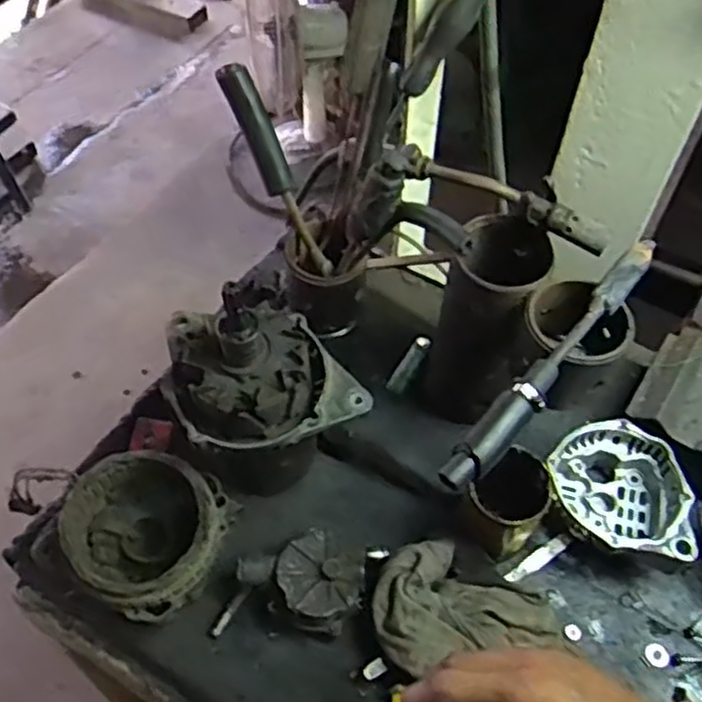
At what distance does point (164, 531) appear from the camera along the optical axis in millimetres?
717

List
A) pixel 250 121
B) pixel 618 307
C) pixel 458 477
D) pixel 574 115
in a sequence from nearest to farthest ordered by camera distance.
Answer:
pixel 458 477, pixel 618 307, pixel 250 121, pixel 574 115

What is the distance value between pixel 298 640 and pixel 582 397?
34.3cm

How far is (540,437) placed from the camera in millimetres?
843

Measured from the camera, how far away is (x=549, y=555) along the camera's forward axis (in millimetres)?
757

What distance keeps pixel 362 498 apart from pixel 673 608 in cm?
31.6

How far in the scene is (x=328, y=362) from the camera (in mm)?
693

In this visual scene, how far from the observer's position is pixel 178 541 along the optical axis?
2.331 ft

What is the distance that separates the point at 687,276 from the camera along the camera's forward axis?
3.654 feet

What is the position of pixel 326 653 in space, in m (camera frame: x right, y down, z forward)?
(-0.023, 0.279, 0.706)

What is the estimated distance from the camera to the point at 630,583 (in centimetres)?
73.9

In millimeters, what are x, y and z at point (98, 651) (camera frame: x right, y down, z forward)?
(-240, 285, 727)

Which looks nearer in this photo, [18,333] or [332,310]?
[332,310]

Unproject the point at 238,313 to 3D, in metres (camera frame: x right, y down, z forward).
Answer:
(-0.087, -0.029, 0.591)

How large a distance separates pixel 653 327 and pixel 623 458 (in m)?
0.73

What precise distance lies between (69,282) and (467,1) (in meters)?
1.64

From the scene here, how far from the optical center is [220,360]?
0.64 metres

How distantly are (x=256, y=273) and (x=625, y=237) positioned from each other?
46.5 cm

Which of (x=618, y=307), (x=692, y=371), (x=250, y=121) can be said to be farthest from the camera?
(x=692, y=371)

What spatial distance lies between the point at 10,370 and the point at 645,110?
1.66 m

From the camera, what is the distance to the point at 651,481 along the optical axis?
2.522ft

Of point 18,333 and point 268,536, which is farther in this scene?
point 18,333

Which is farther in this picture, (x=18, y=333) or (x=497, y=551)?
(x=18, y=333)
